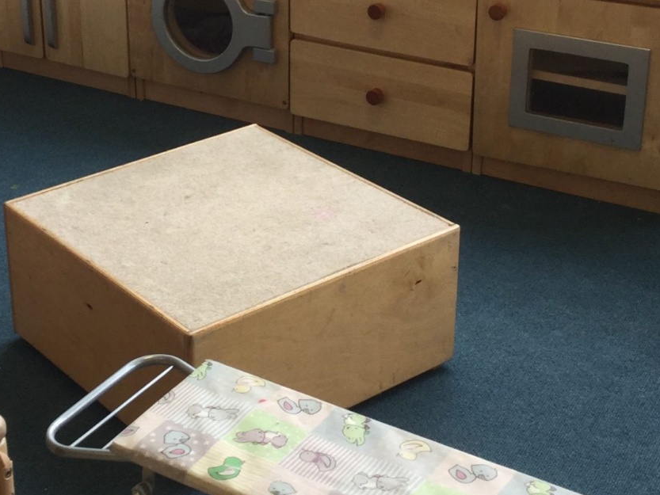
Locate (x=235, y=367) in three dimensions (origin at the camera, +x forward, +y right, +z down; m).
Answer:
(2.21, -0.15, 0.19)

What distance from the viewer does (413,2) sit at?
3.40 metres

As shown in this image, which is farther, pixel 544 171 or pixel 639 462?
pixel 544 171

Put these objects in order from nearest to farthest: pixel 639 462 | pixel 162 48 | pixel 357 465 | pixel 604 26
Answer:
pixel 357 465 < pixel 639 462 < pixel 604 26 < pixel 162 48

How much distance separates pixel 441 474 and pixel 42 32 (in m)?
2.72

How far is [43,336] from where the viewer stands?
8.88 feet

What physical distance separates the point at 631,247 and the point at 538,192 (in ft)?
1.13

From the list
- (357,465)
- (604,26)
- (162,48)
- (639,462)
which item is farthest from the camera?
(162,48)

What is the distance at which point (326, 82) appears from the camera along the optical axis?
11.9ft

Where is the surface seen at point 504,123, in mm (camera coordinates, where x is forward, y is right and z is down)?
(3427, 436, -313)

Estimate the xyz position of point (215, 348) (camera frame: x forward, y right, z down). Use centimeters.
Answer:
(231, -19, 17)

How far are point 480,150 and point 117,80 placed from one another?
1.16m

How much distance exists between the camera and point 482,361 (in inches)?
110

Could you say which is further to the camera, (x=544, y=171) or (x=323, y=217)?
(x=544, y=171)

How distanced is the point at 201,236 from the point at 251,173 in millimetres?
268

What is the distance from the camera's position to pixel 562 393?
2.70m

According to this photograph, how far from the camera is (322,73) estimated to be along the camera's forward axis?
11.9 feet

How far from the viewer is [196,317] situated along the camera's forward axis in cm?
232

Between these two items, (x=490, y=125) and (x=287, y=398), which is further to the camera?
(x=490, y=125)

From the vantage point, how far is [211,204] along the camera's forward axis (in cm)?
267

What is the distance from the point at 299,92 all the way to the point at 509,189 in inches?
24.9

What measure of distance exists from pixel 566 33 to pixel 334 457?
1.84 meters

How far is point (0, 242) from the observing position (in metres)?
3.17
